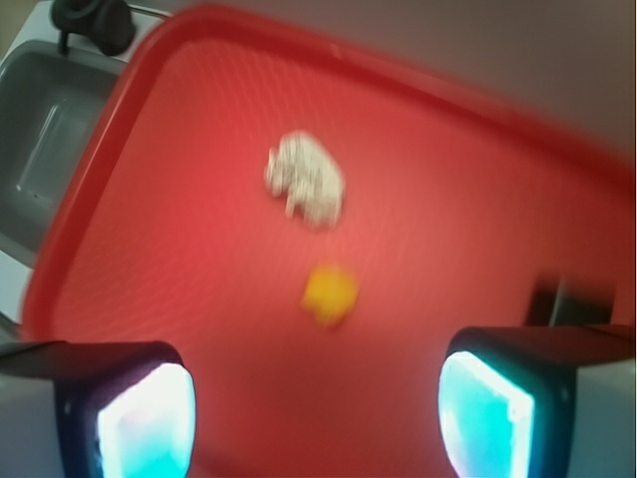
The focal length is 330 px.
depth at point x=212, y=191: 24.7 cm
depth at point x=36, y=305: 24.0 cm
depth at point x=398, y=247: 23.4 cm
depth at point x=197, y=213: 24.6 cm
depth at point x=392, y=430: 22.1 cm
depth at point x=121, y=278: 24.4 cm
